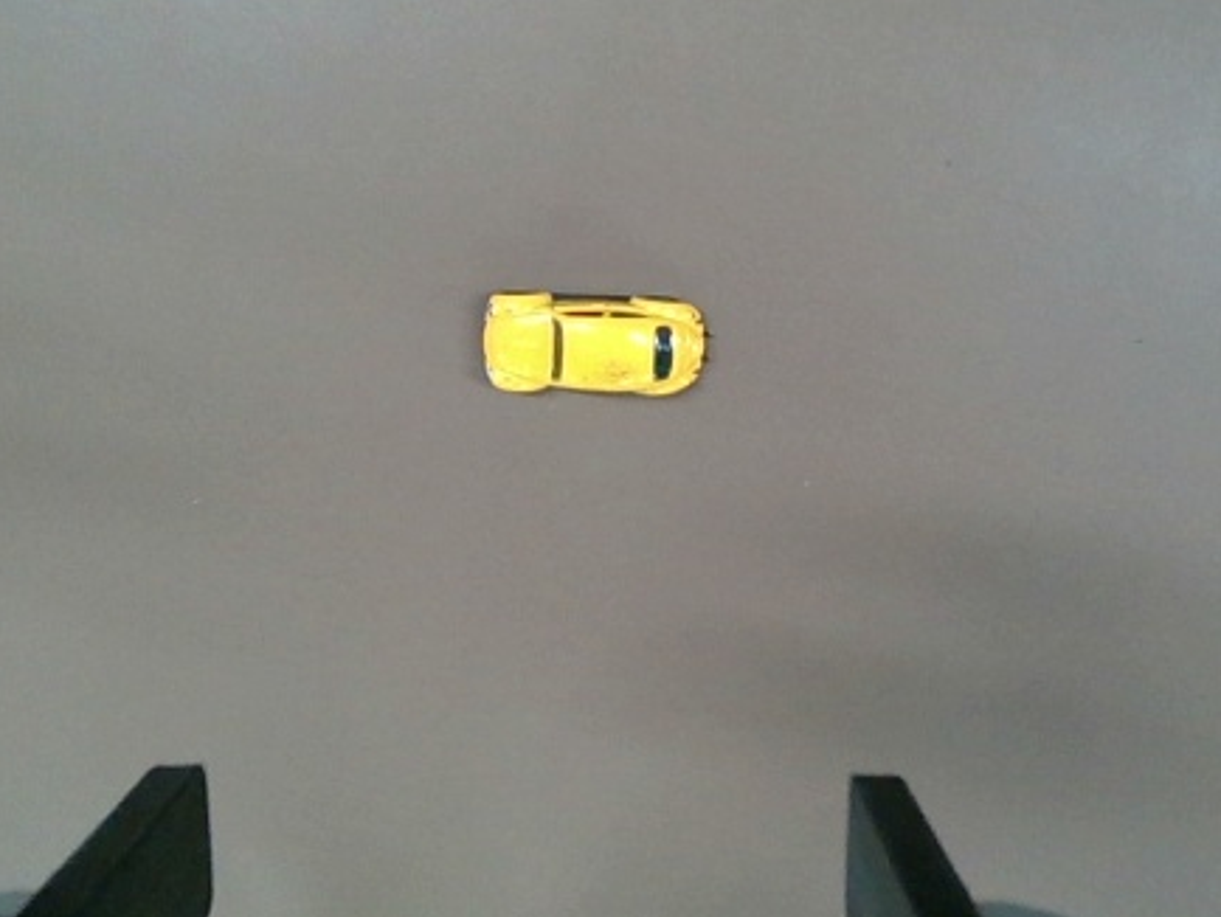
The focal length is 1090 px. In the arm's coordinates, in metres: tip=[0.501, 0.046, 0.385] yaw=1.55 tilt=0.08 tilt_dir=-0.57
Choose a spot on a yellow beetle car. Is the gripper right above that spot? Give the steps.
Yellow beetle car: pixel (642, 347)
Spot straight below the gripper: (611, 387)
Error right in the image ≈ 0.016 m
Error up in the image ≈ 0.019 m
Image right, in the arm's axes = (cos(yaw), sin(yaw)) = (cos(1.55), sin(1.55)) = (0.021, 1.000)
Image up, in the arm's axes = (-sin(yaw), cos(yaw)) = (-1.000, 0.021)
Move = error right * image right + error up * image up = 0.016 * (0.021, 1.000) + 0.019 * (-1.000, 0.021) = (-0.019, 0.016) m
Goal = tip + move = (0.501, 0.046) + (-0.019, 0.016) = (0.482, 0.062) m
Distance to move = sqrt((-0.019)^2 + 0.016^2) = 0.025 m
Lined up (within 0.02 m)? 0.025 >= 0.02, so no
